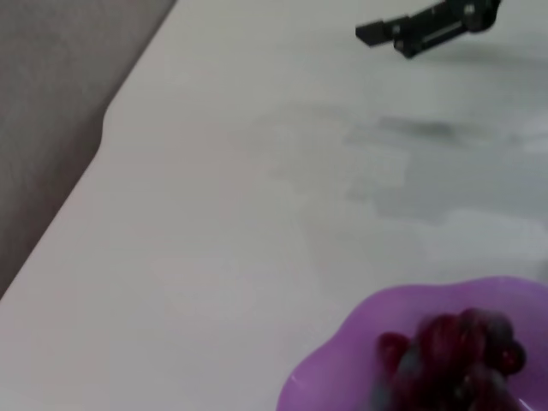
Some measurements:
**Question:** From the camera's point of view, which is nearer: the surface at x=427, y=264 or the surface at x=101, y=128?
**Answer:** The surface at x=427, y=264

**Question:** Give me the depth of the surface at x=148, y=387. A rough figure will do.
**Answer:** Roughly 15 in

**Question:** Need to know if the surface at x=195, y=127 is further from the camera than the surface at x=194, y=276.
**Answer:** Yes

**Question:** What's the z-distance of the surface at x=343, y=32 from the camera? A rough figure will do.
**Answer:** Roughly 19 in

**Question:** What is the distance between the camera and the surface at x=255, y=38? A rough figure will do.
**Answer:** Roughly 21 in

